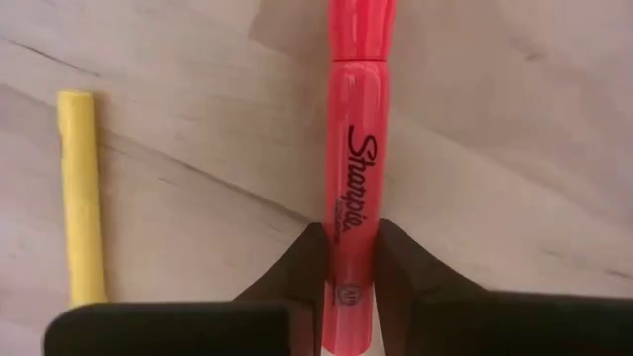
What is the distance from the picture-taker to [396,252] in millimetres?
79

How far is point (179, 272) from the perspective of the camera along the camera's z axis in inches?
4.86

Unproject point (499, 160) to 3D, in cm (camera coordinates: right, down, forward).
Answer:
(6.6, -0.7, 11.2)

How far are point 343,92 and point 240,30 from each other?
1.75 inches

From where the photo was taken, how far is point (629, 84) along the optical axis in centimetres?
10.5

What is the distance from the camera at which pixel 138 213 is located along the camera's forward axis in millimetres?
116

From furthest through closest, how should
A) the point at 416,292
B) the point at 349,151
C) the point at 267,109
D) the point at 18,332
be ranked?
the point at 18,332
the point at 267,109
the point at 349,151
the point at 416,292

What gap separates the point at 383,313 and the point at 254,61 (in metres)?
0.08

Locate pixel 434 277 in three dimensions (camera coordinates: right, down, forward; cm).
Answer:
(2.5, 2.0, 6.7)

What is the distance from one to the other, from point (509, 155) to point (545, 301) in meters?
0.09

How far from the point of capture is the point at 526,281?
126mm

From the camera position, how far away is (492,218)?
11.8cm

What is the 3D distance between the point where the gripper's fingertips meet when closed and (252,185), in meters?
0.04

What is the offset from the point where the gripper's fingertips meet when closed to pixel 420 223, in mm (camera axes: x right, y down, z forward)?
(29, -2, 9)

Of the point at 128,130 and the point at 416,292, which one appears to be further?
the point at 128,130

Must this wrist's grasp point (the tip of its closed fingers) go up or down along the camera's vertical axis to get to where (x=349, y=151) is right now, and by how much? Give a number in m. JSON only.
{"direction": "up", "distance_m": 0.026}

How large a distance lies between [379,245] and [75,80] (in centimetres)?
10.9

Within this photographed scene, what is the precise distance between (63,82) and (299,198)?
0.09 metres

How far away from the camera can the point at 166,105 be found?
0.346 ft

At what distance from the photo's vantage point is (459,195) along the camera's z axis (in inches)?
4.55

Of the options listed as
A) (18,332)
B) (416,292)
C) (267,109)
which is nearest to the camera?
(416,292)

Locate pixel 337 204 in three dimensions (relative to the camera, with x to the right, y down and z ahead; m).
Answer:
(0.006, 0.006, 0.085)

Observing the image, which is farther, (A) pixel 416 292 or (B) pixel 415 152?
(B) pixel 415 152

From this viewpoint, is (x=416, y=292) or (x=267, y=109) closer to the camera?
(x=416, y=292)

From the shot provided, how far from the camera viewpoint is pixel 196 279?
4.90 inches

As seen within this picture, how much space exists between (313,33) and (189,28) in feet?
0.13

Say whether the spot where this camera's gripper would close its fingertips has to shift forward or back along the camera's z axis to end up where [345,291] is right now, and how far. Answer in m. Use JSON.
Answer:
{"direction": "back", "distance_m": 0.020}
